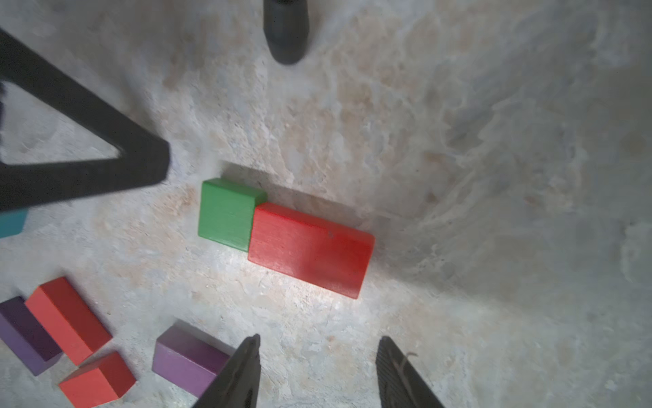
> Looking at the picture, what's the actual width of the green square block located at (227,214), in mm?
I'd say 31 millimeters.
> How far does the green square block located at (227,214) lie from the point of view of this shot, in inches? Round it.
5 inches from the camera.
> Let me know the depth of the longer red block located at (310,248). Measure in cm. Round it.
11 centimeters, roughly.
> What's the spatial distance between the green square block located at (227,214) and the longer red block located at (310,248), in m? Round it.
It comes to 0.05 meters.
